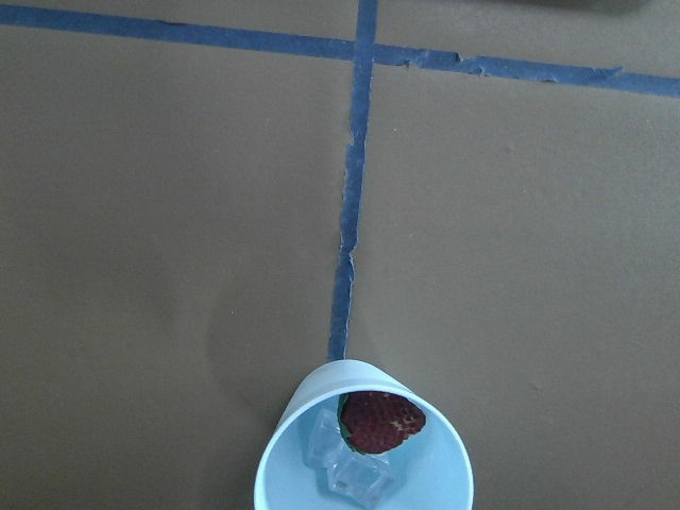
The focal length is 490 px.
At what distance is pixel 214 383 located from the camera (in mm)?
250

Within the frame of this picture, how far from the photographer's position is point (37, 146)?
241mm

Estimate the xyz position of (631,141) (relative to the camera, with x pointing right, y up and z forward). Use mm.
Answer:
(153, 61, 259)

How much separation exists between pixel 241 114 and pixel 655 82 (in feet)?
0.71

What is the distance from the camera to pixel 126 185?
0.24 metres

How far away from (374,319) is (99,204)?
0.15 m

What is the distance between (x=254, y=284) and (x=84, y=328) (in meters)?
0.09

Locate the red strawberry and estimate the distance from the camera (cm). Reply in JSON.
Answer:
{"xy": [379, 422], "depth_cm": 21.1}

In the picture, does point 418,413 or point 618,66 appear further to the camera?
point 618,66

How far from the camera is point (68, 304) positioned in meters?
0.24

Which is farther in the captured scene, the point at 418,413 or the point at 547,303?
the point at 547,303

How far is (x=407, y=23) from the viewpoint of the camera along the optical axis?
0.820ft

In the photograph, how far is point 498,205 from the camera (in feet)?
0.84

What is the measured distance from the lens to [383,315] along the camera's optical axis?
0.834ft

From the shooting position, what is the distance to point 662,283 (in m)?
0.26

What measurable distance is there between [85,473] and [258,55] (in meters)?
0.23

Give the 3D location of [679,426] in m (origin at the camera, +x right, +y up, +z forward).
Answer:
(0.184, -0.092, 0.266)
